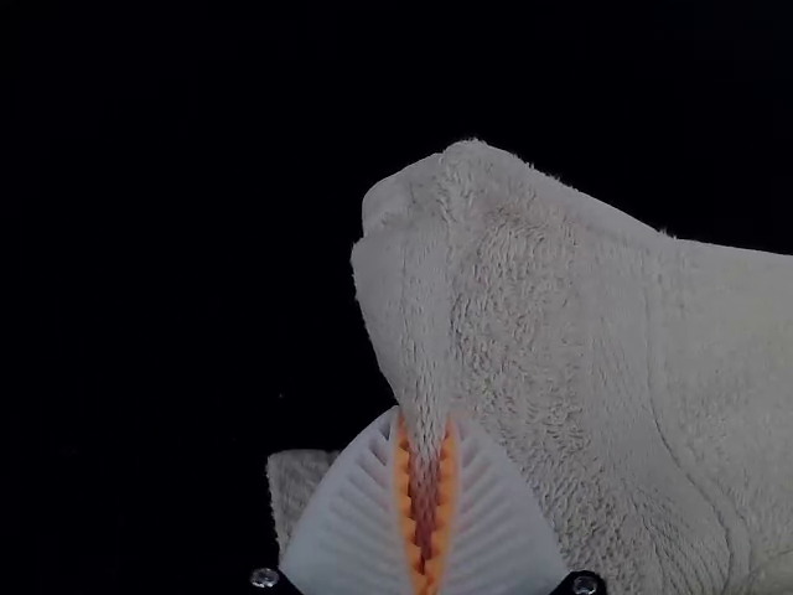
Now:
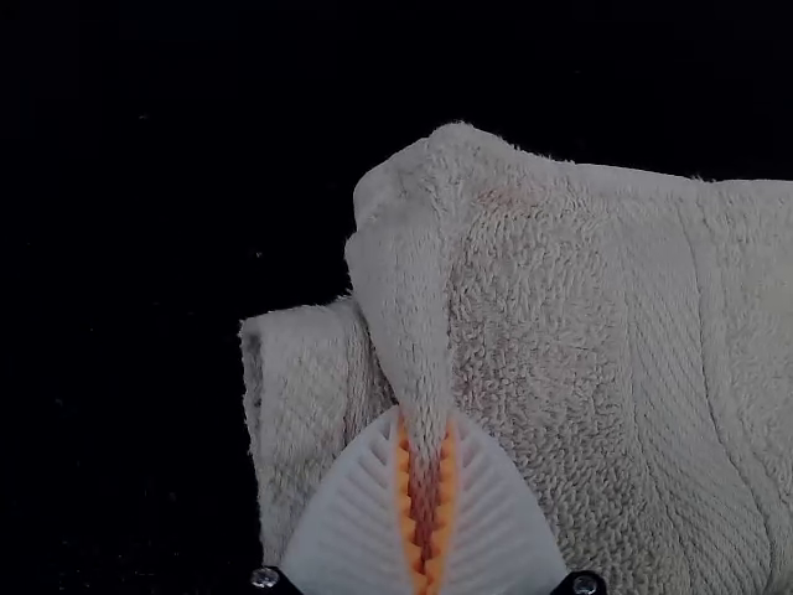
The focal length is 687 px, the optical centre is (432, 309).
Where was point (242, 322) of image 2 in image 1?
[267, 453]
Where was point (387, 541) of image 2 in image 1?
moved
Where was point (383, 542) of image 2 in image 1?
moved
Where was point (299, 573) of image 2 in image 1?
on the gripper
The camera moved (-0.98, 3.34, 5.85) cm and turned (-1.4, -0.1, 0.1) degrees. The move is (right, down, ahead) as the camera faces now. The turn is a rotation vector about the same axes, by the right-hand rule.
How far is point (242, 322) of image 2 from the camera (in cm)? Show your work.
In image 1: (267, 453)
Lens distortion: too large to triangulate
Depth by eye ≈ 12.7 cm
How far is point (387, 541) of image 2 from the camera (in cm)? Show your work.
In image 1: it moved, so can't triangulate
Depth by eye ≈ 10.1 cm
